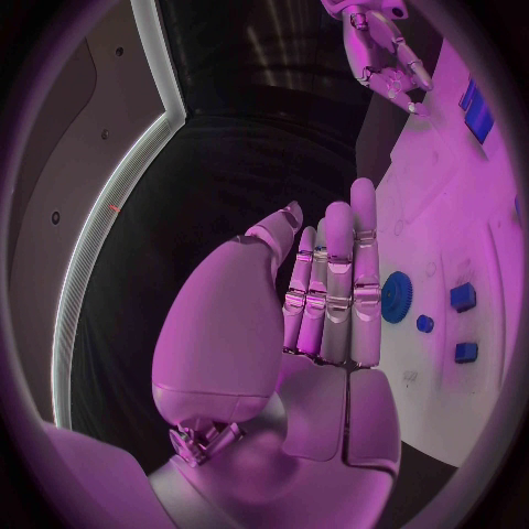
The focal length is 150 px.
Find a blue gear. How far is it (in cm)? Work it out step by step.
Position in the image: (397, 292)
Edges: (393, 323), (399, 271)
Span in the image = √((399 − 393)² + (323 − 271)²) = 52 px
Real span ≈ 5.8 cm
Depth = focal length × real span ÷ span in the image = 150 × 5.8 ÷ 52 = 16.7 cm
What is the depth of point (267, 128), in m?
0.897
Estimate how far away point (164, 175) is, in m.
0.834
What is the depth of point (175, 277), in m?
0.635
